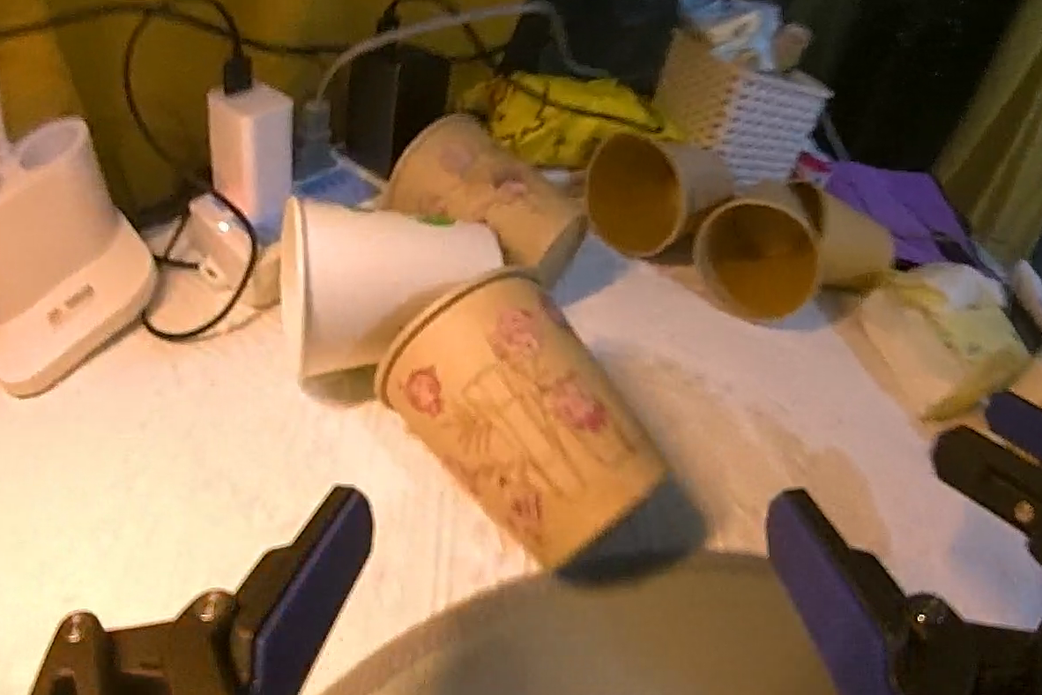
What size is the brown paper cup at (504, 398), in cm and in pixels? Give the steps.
Actual size: about 8.5 cm
Opposite edges: (430, 306), (609, 527)
Size in pixels = sqrt((609 - 430)^2 + (527 - 306)^2) = 284 px
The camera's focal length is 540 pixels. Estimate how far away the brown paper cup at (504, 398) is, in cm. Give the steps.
Distance = focal length * actual size / size in pixels = 540 * 8.5 / 284 = 16.2 cm
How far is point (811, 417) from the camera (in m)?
0.27
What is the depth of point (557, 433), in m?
0.15
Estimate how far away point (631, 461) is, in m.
0.16
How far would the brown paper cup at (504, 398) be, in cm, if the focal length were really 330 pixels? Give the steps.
Distance = focal length * actual size / size in pixels = 330 * 8.5 / 284 = 9.9 cm
